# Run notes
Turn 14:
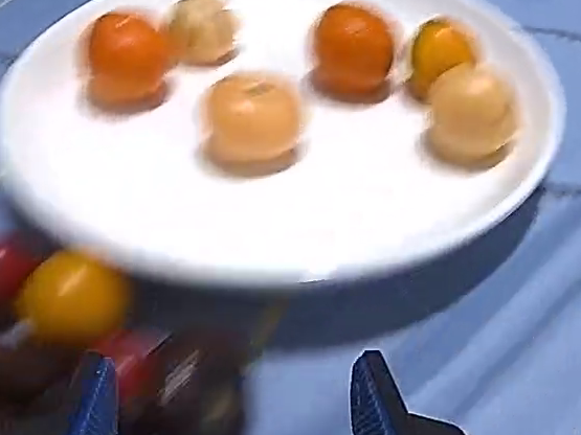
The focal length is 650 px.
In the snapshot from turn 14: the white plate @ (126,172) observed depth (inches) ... 11.1
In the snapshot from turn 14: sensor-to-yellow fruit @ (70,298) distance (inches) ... 8.0
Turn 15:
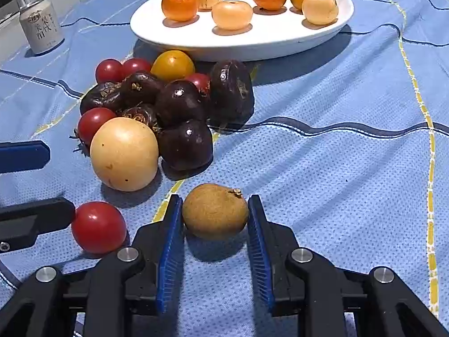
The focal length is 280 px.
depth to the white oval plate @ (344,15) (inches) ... 9.6
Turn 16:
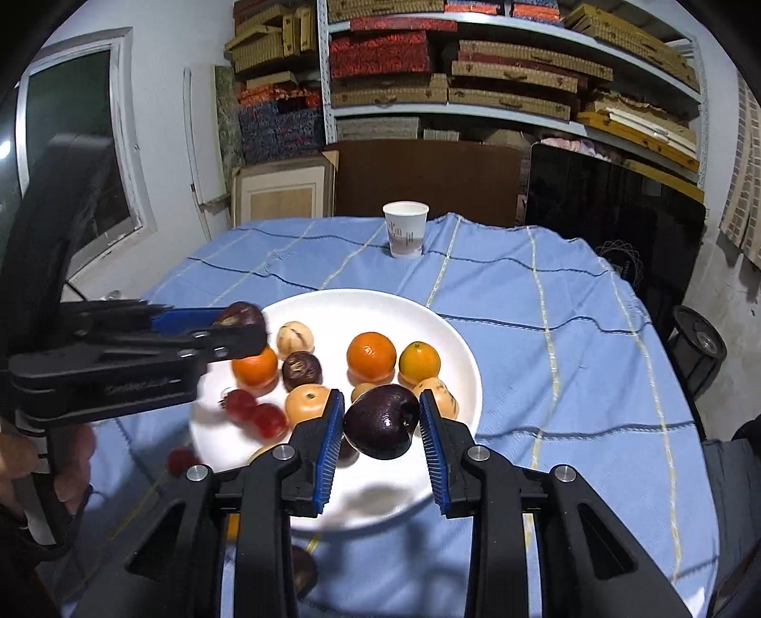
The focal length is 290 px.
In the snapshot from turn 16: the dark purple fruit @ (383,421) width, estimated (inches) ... 1.1
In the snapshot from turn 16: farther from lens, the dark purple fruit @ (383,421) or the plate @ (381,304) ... plate
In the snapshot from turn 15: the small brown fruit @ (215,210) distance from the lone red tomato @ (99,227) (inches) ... 2.3
